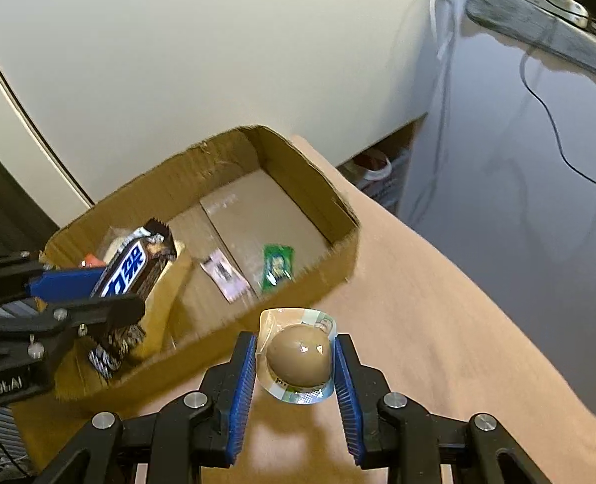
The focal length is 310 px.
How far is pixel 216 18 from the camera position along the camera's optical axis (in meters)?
0.234

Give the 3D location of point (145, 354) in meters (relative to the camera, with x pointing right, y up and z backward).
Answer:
(-0.110, -0.079, -0.191)

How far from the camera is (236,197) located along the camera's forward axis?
0.312 metres

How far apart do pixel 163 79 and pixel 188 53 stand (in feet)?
0.115

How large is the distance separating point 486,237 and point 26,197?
868 mm

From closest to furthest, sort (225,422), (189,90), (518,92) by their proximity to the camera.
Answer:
(225,422) → (189,90) → (518,92)

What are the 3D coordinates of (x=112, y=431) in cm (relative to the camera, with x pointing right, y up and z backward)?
(-4.7, -4.6, -5.6)

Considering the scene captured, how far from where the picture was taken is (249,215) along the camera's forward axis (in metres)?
0.299

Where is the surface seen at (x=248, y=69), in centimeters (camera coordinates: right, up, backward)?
(-5.3, 19.2, -30.0)

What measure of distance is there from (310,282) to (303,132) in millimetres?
285

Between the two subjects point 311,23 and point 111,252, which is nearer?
point 111,252

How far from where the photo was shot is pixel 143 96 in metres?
0.241

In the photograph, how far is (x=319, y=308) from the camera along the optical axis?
0.792 feet

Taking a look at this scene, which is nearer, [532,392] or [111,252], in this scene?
[532,392]

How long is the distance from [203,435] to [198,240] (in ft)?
0.794

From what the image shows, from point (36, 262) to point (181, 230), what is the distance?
0.166 m

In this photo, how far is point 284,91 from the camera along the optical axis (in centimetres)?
35.4

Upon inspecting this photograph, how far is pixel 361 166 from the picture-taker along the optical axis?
2.215 feet

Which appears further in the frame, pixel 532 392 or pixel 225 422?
pixel 532 392

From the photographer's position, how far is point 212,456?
0.060 metres

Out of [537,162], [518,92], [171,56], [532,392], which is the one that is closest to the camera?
[532,392]

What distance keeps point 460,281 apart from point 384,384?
200mm

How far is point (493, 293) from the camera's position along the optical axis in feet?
2.443
